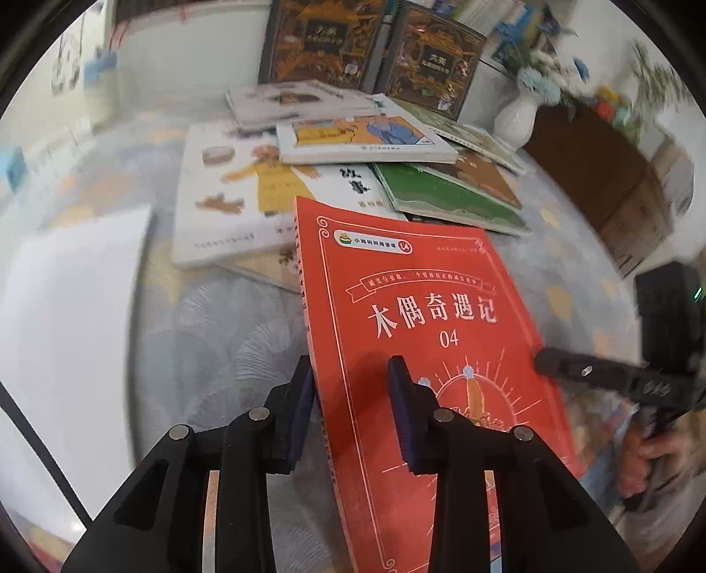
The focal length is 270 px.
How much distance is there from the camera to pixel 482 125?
1.806 ft

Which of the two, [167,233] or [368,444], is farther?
[167,233]

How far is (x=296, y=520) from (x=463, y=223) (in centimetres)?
24.3

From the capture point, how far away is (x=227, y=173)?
0.19 metres

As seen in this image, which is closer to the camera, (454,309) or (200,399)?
(200,399)

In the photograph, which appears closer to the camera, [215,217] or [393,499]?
[393,499]

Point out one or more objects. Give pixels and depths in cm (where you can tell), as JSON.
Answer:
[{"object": "brown box", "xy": [605, 176]}, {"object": "white vase", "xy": [516, 120], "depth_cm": 43.3}, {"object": "white sheet", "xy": [75, 299]}, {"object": "thin red book", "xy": [418, 287], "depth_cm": 15.7}, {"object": "green book", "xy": [446, 194], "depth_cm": 22.8}]

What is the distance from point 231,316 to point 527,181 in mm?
487

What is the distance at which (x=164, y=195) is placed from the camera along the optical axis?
16.6 cm

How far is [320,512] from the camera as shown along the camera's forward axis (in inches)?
3.62

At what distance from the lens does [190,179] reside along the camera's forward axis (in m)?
0.17

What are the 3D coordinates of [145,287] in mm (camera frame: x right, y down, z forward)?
(-122, -4, 127)

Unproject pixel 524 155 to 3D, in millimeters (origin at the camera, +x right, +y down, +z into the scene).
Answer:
(447, -358, 522)

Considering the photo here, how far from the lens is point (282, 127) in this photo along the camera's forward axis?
0.753ft

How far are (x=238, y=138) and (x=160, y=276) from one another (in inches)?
6.77

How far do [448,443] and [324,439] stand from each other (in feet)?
0.19

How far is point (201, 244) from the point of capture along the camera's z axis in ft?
0.48

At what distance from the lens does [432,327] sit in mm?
146
